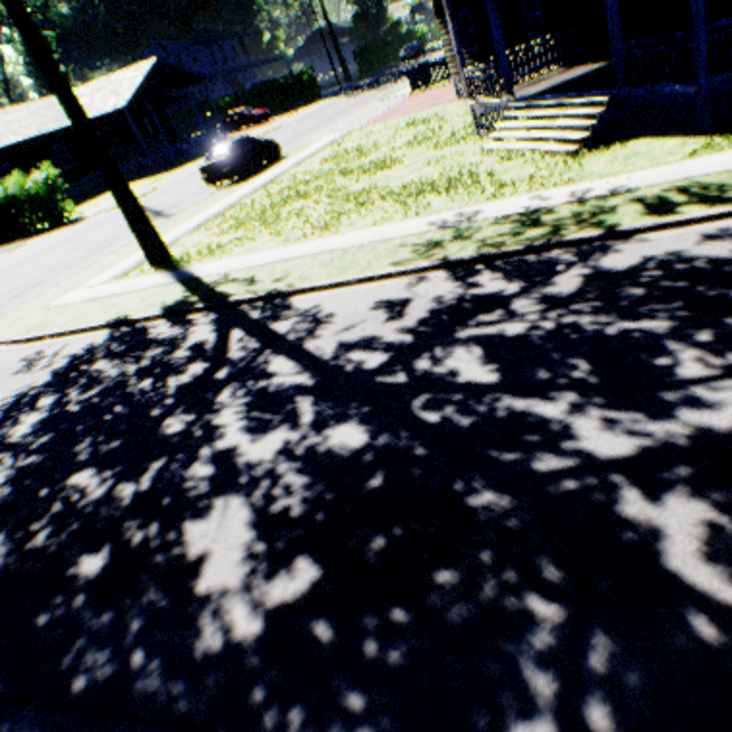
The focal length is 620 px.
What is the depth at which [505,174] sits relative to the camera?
1630 centimetres

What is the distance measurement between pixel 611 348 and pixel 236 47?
92368 millimetres

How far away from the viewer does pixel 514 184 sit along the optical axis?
1499 cm

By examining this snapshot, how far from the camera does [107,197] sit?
44.8 meters

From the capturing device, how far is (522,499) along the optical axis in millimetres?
5485

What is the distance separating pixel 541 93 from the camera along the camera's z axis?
19257mm

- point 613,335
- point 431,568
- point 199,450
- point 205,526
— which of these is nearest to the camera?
point 431,568

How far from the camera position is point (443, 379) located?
8009mm

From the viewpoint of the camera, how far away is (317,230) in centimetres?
1750

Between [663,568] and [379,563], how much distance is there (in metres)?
2.44

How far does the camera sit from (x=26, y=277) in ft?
86.8

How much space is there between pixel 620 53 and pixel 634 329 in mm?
10629

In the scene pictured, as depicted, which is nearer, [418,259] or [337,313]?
[337,313]

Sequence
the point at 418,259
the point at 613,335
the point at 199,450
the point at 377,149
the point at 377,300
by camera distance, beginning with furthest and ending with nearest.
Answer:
the point at 377,149 > the point at 418,259 > the point at 377,300 > the point at 199,450 > the point at 613,335

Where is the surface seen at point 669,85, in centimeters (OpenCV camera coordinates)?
(692, -632, 1385)

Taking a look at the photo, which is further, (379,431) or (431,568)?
(379,431)

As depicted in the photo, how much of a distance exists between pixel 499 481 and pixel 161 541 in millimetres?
3819

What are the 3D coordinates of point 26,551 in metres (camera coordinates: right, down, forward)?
(-4.02, 2.28, 7.96)

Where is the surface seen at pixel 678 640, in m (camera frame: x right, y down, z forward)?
(2.11, 1.85, 3.75)

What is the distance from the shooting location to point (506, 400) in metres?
7.02

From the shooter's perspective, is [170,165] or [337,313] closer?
[337,313]

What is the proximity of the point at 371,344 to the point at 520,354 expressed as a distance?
106 inches

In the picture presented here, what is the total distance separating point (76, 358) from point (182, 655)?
1057 centimetres
